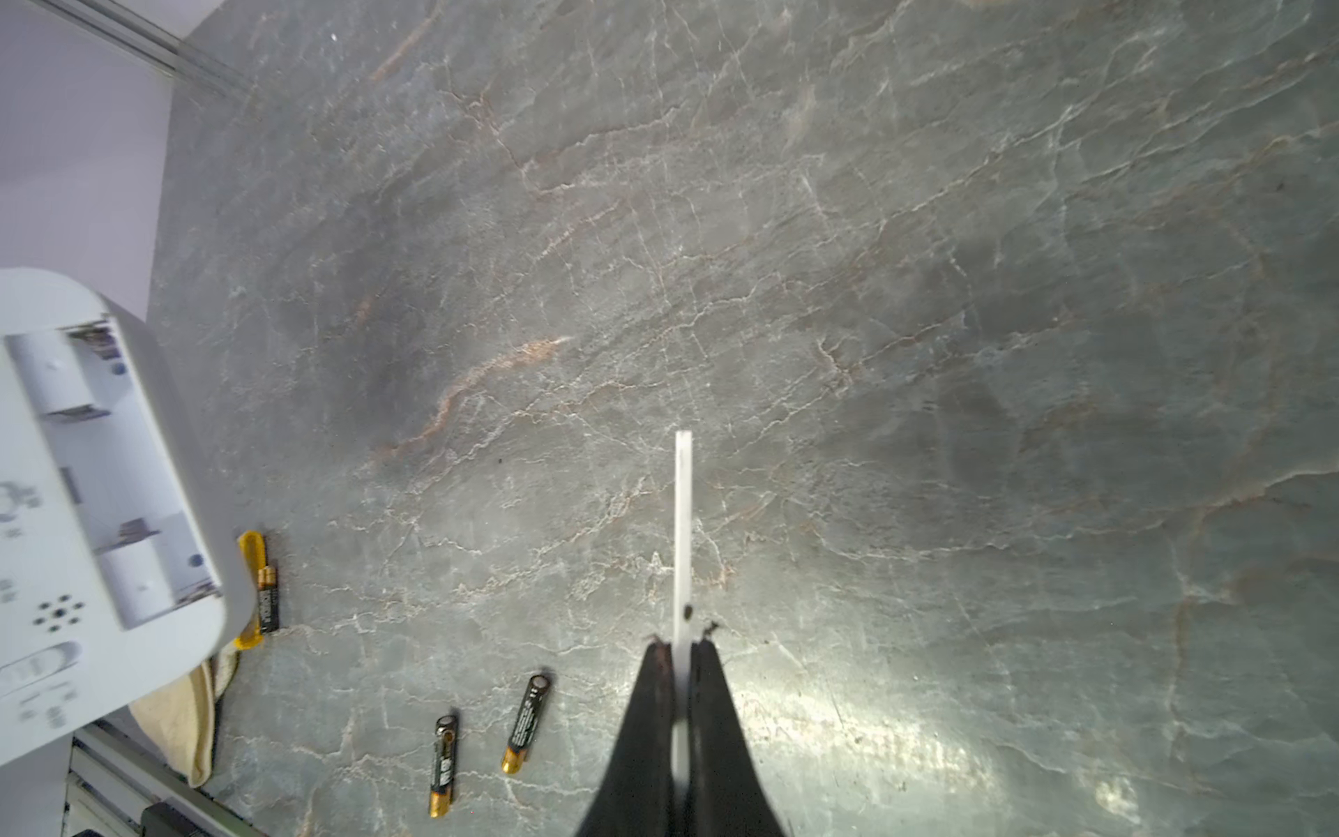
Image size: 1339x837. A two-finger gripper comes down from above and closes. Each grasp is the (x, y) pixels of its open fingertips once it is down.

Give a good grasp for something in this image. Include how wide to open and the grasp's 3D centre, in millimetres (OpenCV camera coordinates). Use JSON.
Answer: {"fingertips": [[510, 702], [554, 744]], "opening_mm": 31, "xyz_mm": [-70, 145, 231]}

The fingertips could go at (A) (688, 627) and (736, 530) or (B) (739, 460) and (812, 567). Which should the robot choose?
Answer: A

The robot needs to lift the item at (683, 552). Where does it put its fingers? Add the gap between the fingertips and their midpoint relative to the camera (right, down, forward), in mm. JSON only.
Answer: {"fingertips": [[658, 586], [734, 525]], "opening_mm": 36, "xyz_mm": [8, 48, 163]}

